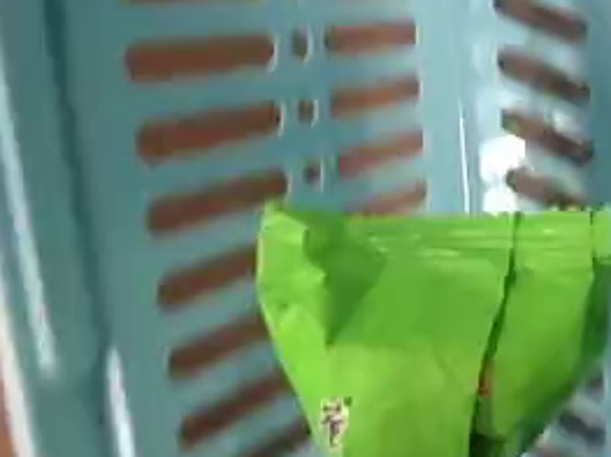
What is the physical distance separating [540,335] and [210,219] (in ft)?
0.429

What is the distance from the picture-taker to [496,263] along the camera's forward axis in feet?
0.461

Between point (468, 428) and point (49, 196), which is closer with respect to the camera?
point (468, 428)

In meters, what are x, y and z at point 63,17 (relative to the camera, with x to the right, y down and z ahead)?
(-0.052, -0.047, 0.210)

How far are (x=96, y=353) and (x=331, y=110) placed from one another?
0.340 feet

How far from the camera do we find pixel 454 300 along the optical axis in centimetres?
13.7

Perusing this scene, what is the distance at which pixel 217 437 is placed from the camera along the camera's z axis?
0.835 ft

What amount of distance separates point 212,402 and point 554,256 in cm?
13.6

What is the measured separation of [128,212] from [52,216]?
1.9 centimetres

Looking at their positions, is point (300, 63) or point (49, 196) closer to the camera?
point (49, 196)

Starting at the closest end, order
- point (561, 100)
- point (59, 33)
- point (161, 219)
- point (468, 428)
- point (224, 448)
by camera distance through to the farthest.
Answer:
point (468, 428)
point (59, 33)
point (161, 219)
point (224, 448)
point (561, 100)

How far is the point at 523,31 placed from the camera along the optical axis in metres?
0.315

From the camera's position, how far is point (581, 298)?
135mm

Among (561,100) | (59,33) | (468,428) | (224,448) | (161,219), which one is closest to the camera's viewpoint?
(468,428)

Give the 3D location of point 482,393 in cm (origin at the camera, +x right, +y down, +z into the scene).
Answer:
(2.6, 2.4, 12.9)

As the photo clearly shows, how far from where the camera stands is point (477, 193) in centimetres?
33.9

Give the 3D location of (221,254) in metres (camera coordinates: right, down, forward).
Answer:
(-0.021, 0.007, 0.251)

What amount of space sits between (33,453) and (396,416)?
12.6 centimetres

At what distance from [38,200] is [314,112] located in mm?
93

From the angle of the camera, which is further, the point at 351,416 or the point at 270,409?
the point at 270,409

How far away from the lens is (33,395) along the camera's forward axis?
0.221 meters

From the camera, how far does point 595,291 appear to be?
13.6cm

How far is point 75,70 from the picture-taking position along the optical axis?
0.214m
